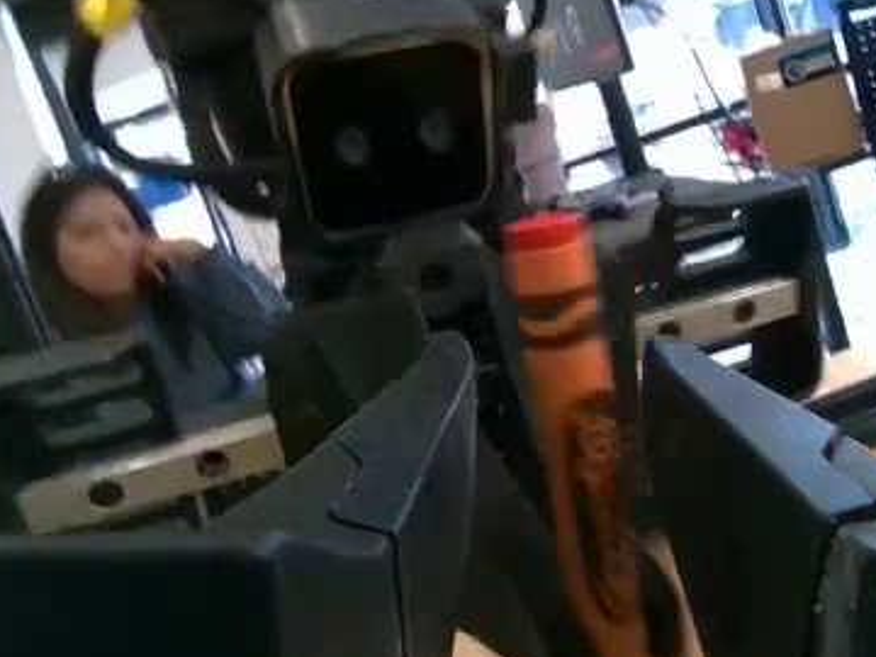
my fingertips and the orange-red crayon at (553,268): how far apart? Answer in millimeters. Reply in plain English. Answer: The Euclidean distance from the gripper fingertips to the orange-red crayon at (553,268) is 28 mm.
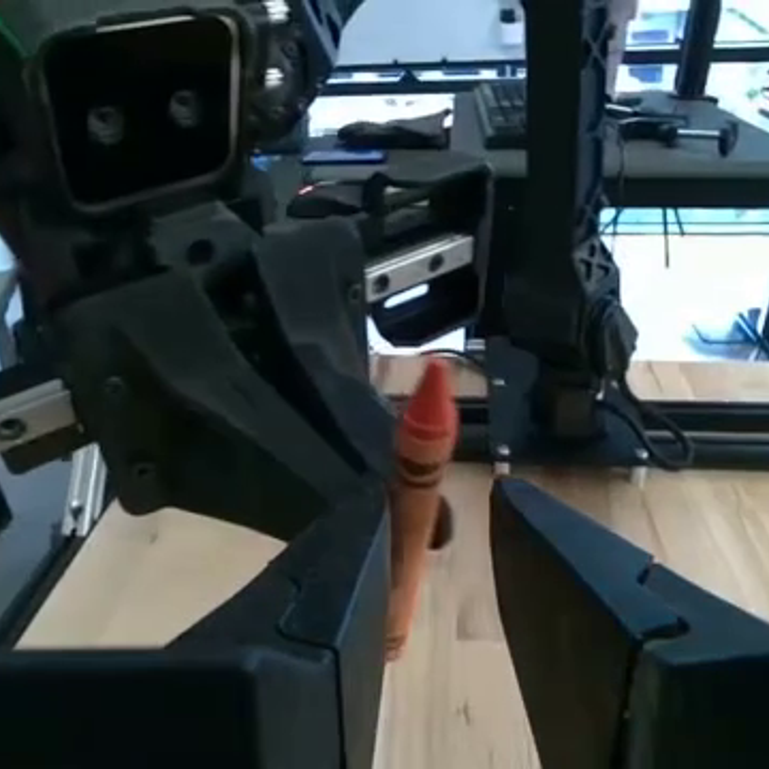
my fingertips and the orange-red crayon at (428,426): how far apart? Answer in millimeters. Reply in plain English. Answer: The Euclidean distance from the gripper fingertips to the orange-red crayon at (428,426) is 14 mm.
